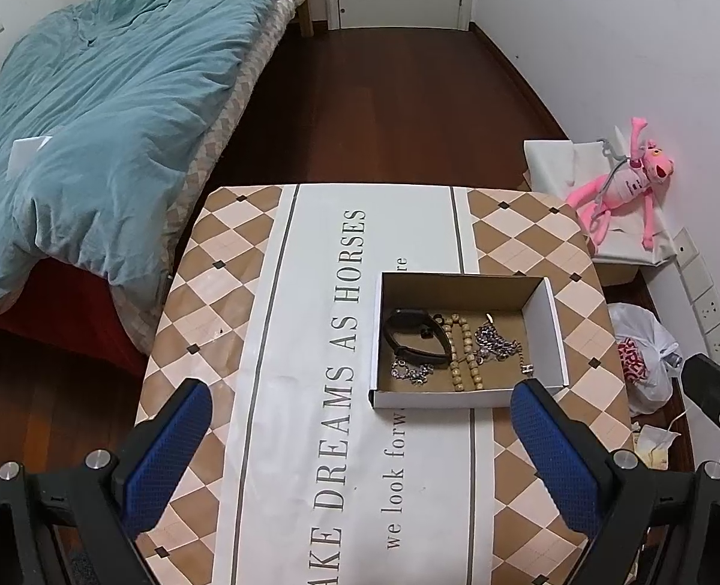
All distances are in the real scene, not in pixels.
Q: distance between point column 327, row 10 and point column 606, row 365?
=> approximately 2.448m
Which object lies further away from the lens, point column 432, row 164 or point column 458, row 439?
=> point column 432, row 164
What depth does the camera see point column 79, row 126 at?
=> approximately 0.392m
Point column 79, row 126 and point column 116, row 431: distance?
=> approximately 0.744m
